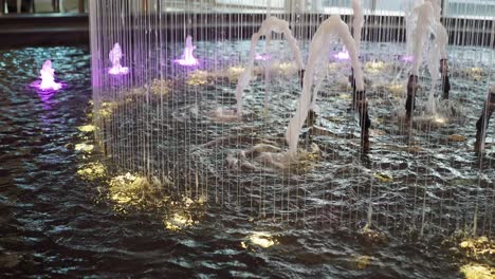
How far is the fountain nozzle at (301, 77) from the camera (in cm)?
824.2
